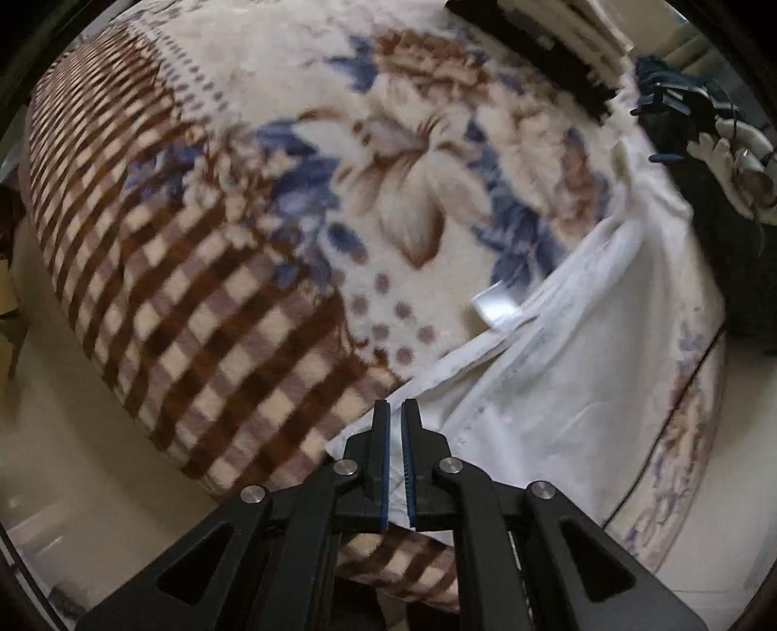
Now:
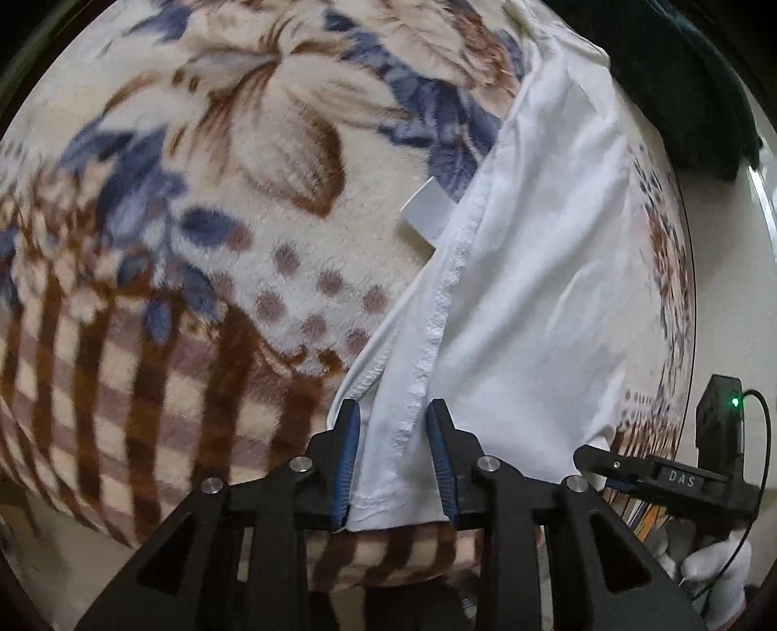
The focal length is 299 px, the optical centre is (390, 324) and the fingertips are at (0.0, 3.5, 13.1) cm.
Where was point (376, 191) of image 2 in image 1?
[455, 268]
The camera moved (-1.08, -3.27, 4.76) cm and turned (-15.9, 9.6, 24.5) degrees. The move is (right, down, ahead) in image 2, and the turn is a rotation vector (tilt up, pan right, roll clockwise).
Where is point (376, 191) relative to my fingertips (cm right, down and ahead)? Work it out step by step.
Match in image 1: (455, 268)
Lens distortion: too large to triangulate
Estimated depth ≈ 11.7 cm
Right of the camera ≈ -0.6 cm
Down from the camera ≈ -5.6 cm
Offset = (right, down, depth) - fingertips = (-0.6, -5.6, 11.7) - (0.0, 3.5, 13.1) = (-0.6, -9.1, -1.4) cm
Between the fingers? no
